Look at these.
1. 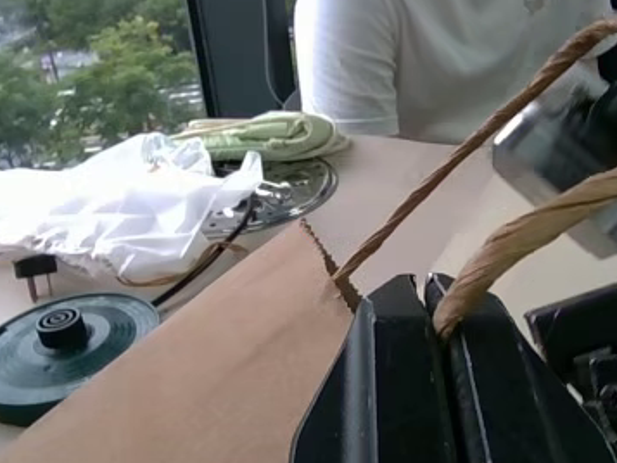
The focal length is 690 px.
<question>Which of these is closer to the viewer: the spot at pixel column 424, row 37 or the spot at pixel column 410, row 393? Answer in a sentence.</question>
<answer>Looking at the spot at pixel column 424, row 37 and the spot at pixel column 410, row 393, what sits nearer the lens is the spot at pixel column 410, row 393.</answer>
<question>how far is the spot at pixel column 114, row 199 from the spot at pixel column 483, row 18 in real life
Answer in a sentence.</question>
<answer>The distance from the spot at pixel column 483, row 18 to the spot at pixel column 114, row 199 is 21.8 inches.</answer>
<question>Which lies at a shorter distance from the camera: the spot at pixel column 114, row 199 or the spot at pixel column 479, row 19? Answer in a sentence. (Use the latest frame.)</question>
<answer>Checking the spot at pixel column 114, row 199 against the spot at pixel column 479, row 19, the one with less depth is the spot at pixel column 114, row 199.</answer>
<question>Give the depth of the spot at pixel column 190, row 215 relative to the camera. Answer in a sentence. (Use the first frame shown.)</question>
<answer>The spot at pixel column 190, row 215 appears at a camera distance of 21.0 inches.</answer>
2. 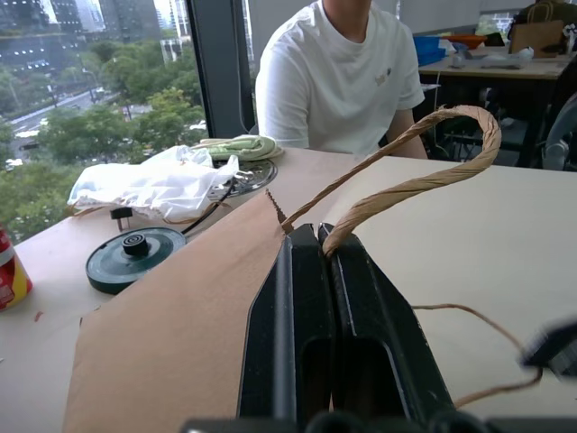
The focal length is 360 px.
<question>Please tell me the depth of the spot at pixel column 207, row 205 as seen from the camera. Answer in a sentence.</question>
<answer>The estimated depth of the spot at pixel column 207, row 205 from the camera is 20.8 inches.</answer>
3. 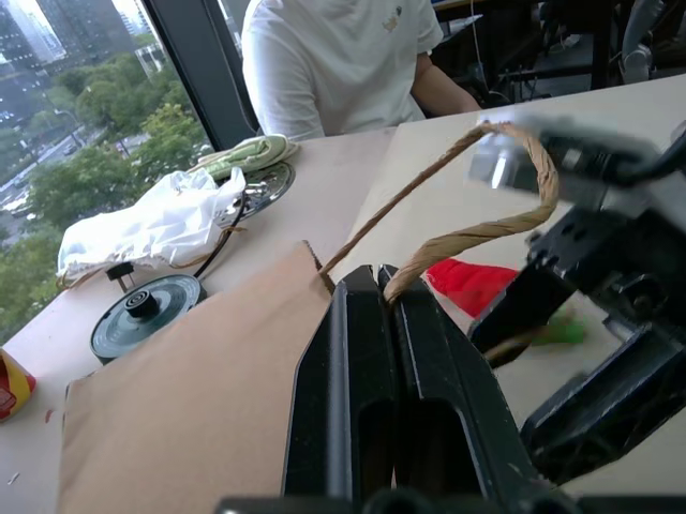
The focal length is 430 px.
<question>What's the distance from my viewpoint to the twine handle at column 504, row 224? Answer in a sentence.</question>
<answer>The twine handle at column 504, row 224 sits 3.3 inches from the camera.</answer>
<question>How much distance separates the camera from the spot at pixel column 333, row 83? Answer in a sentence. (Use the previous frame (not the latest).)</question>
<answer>The camera sees the spot at pixel column 333, row 83 at a depth of 34.1 inches.</answer>
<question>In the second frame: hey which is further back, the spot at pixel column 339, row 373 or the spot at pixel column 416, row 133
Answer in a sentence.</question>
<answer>Comparing how far the spot at pixel column 339, row 373 and the spot at pixel column 416, row 133 are from the camera, the farther is the spot at pixel column 416, row 133.</answer>
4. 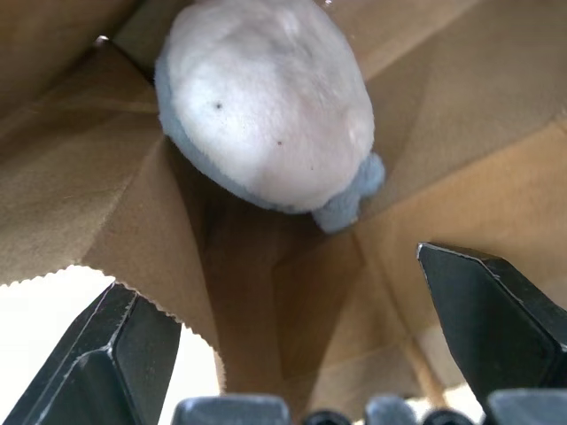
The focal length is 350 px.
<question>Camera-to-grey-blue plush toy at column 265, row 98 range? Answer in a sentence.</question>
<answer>From the look of it, the grey-blue plush toy at column 265, row 98 is 3.6 inches from the camera.</answer>
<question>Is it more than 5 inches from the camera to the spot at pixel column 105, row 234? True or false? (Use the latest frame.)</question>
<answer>False</answer>
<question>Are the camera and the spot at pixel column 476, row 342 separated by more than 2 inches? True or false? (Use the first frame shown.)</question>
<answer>True</answer>
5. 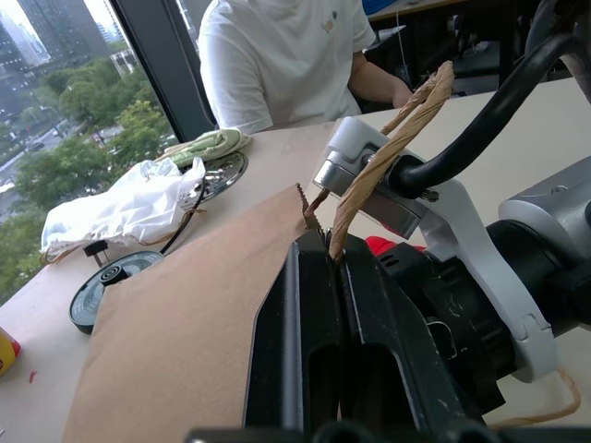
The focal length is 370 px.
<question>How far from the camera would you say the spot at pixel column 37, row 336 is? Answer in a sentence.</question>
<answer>The spot at pixel column 37, row 336 has a depth from the camera of 16.5 inches.</answer>
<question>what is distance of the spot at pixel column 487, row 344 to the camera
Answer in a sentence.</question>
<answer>The photo places the spot at pixel column 487, row 344 at a depth of 4.8 inches.</answer>
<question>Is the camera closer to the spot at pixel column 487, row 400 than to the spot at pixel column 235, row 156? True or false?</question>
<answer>True</answer>
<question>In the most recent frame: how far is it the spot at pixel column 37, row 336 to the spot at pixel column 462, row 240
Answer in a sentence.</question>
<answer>The segment joining the spot at pixel column 37, row 336 and the spot at pixel column 462, row 240 has a length of 18.9 inches.</answer>
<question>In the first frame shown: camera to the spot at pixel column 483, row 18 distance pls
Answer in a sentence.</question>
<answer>Seen from the camera, the spot at pixel column 483, row 18 lies at a depth of 34.5 inches.</answer>
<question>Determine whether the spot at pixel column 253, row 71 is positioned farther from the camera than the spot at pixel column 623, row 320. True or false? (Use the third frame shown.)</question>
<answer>True</answer>
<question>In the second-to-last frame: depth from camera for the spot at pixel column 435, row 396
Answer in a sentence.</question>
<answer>Relative to the camera, the spot at pixel column 435, row 396 sits at a depth of 3.6 inches.</answer>
